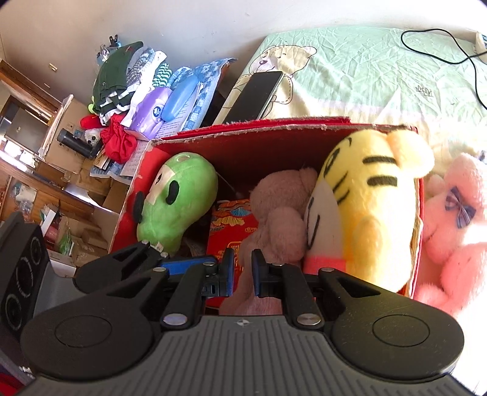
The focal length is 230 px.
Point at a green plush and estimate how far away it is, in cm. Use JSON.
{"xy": [185, 186], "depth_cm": 23.1}
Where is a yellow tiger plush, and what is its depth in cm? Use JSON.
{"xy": [361, 213], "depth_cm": 9.8}
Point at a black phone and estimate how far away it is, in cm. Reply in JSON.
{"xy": [251, 105], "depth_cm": 38.2}
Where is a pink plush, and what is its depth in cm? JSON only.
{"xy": [279, 198], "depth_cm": 18.4}
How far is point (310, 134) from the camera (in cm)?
17.0
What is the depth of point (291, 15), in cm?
41.1
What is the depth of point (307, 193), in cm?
17.9
